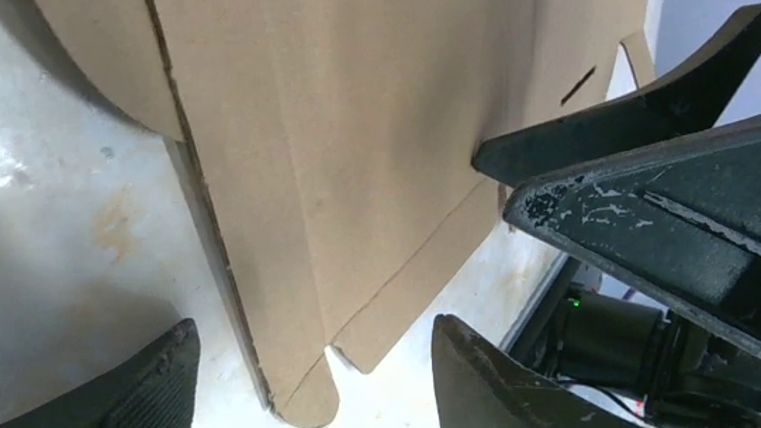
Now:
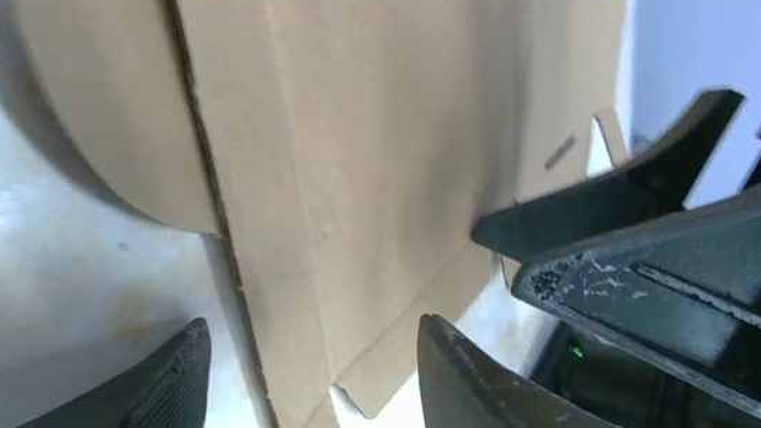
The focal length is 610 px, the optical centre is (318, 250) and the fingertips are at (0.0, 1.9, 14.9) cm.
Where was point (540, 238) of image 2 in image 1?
[545, 166]
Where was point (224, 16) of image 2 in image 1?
out of view
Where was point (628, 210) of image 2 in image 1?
[644, 139]
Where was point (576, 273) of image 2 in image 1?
[574, 198]
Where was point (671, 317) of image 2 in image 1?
[677, 249]
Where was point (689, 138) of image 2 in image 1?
[720, 57]
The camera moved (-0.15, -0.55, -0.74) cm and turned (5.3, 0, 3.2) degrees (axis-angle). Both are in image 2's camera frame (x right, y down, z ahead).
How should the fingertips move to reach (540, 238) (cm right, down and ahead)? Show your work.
Same point in image 1: (545, 166)
Lens distortion: too large to triangulate
Estimated depth ≈ 26.7 cm
Right of the camera = (x - centre x) · depth / focal length = (540 - 318) · 26.7 / 610 = 9.7 cm
Down from the camera = (y - centre y) · depth / focal length = (238 - 250) · 26.7 / 610 = -0.5 cm
Offset = (right, down, depth) - fingertips = (9.7, -0.5, 26.7) - (0.0, 1.9, 14.9) = (9.7, -2.4, 11.8) cm
Would the fingertips close on that exact spot? no
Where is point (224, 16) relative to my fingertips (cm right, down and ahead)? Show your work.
Same point in image 1: out of view, so can't triangulate
Estimated depth ≈ 14.1 cm
Right of the camera = (x - centre x) · depth / focal length = (224 - 318) · 14.1 / 610 = -2.2 cm
Down from the camera = (y - centre y) · depth / focal length = (16 - 250) · 14.1 / 610 = -5.4 cm
Offset = (right, down, depth) - fingertips = (-2.2, -5.4, 14.1) - (0.0, 1.9, 14.9) = (-2.2, -7.3, -0.8) cm
Would the fingertips close on that exact spot? no
